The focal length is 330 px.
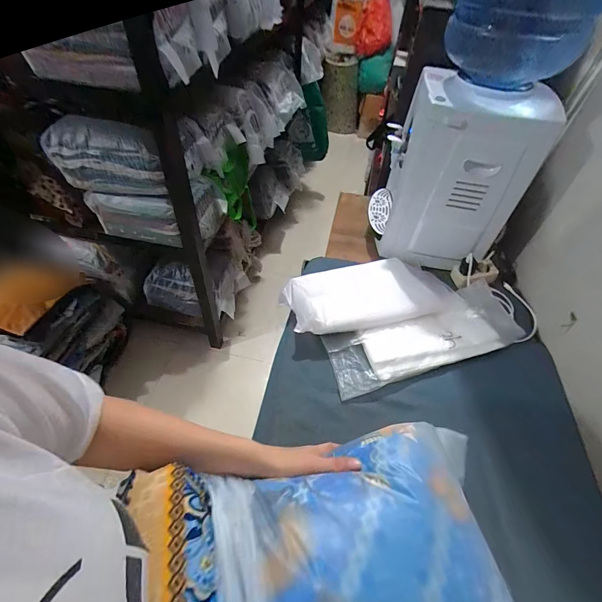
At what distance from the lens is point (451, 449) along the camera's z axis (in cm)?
51.6

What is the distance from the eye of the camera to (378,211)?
3.441 feet

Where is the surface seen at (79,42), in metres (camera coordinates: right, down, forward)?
(-0.443, -0.516, 0.653)

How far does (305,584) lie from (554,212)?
981 mm

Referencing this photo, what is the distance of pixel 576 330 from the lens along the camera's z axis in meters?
0.696

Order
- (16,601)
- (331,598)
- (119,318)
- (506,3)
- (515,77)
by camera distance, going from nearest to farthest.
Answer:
(16,601)
(331,598)
(506,3)
(515,77)
(119,318)

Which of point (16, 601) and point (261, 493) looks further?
point (261, 493)

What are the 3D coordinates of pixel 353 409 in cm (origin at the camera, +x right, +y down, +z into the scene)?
(10.4, 21.4, 64.3)

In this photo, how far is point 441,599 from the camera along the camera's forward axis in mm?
309

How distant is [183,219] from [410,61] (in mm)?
835

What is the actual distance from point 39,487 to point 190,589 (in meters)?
0.162

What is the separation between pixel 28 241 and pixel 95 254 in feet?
0.722

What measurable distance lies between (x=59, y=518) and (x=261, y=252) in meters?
2.030

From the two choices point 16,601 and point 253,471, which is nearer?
point 16,601

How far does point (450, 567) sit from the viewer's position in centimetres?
32.9

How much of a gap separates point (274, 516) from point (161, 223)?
982 mm

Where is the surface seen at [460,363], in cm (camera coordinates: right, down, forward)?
(34.2, 13.4, 70.1)

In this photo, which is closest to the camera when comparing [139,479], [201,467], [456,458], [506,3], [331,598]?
[331,598]

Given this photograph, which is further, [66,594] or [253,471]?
[253,471]

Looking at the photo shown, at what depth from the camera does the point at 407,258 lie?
0.963 meters

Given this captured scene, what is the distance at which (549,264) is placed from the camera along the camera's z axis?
2.673 ft

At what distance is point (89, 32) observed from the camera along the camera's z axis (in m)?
0.612

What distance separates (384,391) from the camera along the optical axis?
659 mm
